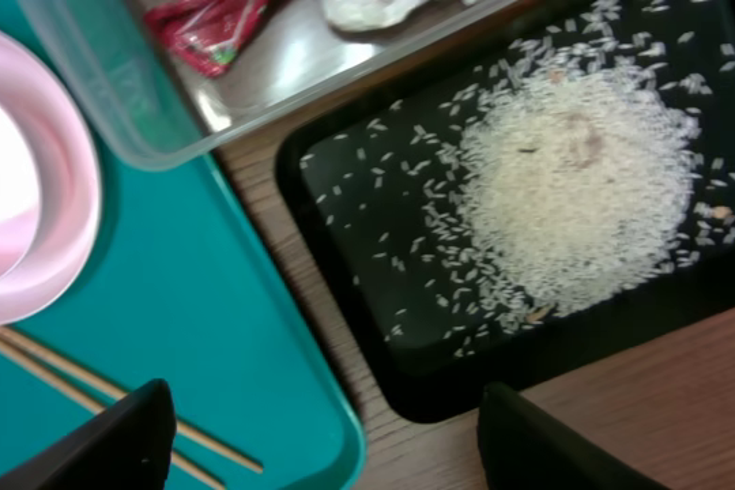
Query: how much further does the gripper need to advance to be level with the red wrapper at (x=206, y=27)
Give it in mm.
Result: 200 mm
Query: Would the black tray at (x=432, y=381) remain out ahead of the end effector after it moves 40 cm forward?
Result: no
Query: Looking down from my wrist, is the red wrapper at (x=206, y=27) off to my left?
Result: yes
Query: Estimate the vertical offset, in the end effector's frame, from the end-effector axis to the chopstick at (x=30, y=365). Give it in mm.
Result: down: 135 mm
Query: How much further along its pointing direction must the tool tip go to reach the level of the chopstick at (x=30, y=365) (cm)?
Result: 17.1 cm
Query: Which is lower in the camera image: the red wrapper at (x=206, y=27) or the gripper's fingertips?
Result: the gripper's fingertips
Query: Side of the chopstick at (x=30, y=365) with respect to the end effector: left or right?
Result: left
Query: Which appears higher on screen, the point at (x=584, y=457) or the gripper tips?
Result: the gripper tips
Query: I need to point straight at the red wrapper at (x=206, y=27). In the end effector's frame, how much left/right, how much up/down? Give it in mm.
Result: left: 67 mm / up: 79 mm
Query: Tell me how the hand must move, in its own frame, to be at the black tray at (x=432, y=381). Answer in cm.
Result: right: 7.0 cm / down: 13.3 cm / forward: 15.6 cm
